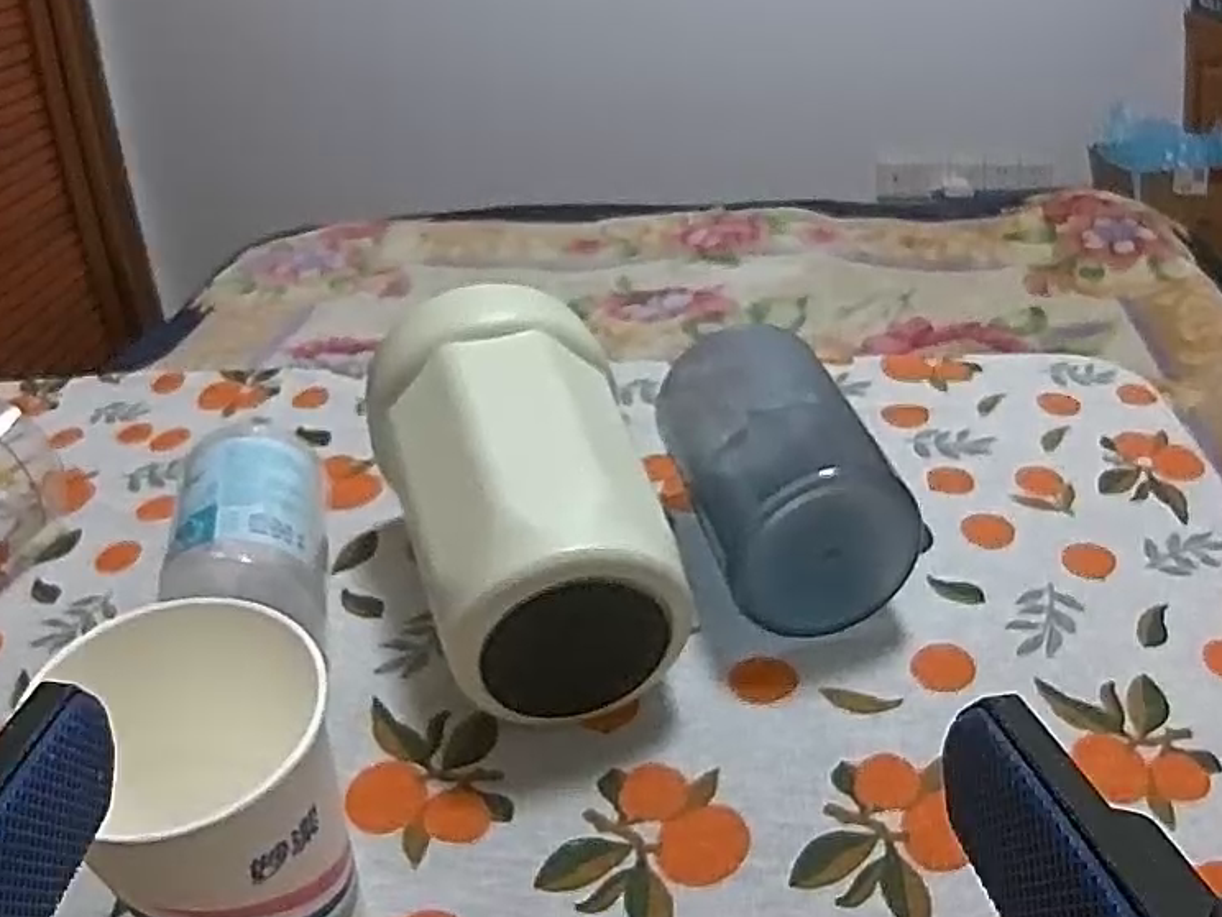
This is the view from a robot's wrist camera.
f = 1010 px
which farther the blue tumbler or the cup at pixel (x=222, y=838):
the blue tumbler
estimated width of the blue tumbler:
0.059 meters
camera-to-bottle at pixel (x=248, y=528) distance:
0.301 meters
